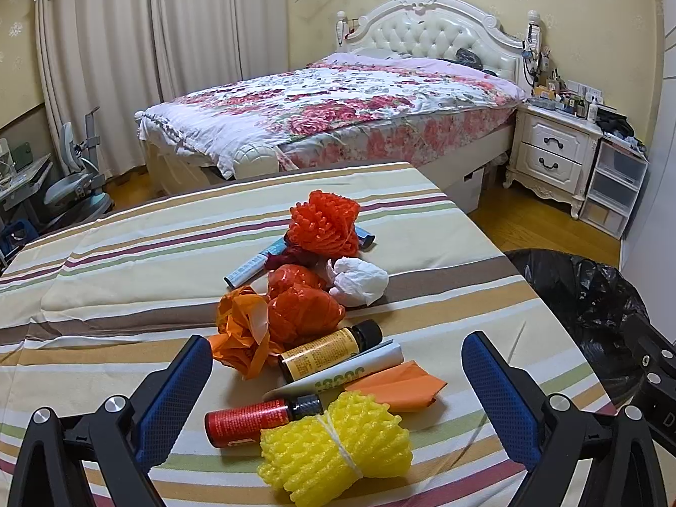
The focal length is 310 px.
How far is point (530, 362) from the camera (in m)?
0.183
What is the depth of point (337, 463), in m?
0.116
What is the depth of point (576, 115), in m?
1.279
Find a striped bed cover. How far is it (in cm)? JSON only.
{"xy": [95, 306], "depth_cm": 25.2}
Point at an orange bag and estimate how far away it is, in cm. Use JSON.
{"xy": [285, 276], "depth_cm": 22.7}
